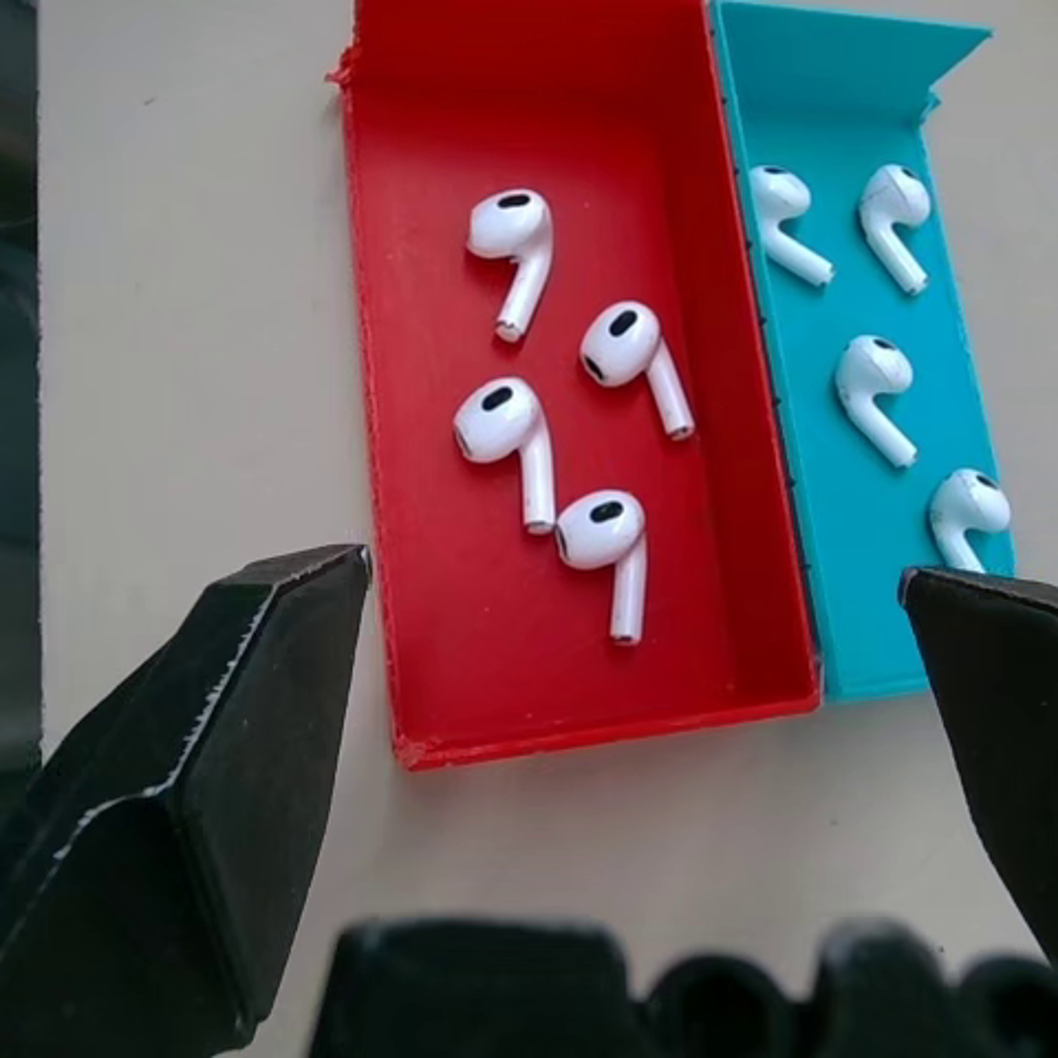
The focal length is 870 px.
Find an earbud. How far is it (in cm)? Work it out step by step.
Location: (499, 419)
Opposite edges: (474, 394), (555, 490)
Size in pixels = sqrt((555 - 474)**2 + (490 - 394)**2) = 126 px
True size ~ 2.5 cm
Depth = focal length * true size / size in pixels = 870 * 2.5 / 126 = 17.3 cm
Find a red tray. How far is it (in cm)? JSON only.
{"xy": [583, 100], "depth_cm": 19.9}
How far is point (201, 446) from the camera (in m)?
0.168
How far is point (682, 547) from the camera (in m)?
0.183
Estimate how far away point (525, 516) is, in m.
0.174
